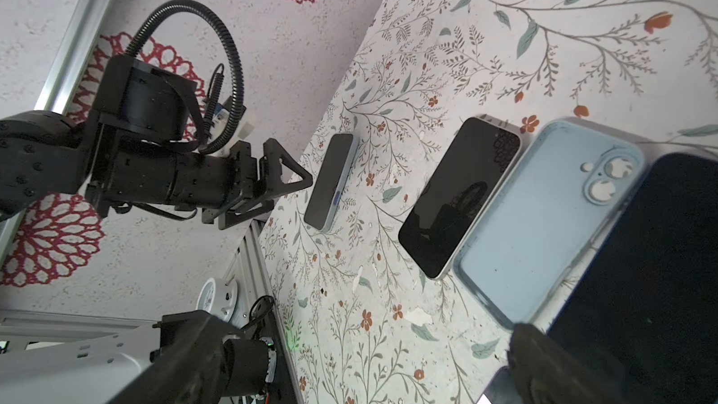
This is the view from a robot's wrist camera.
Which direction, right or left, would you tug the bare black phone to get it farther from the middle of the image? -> right
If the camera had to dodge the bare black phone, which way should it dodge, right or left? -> left
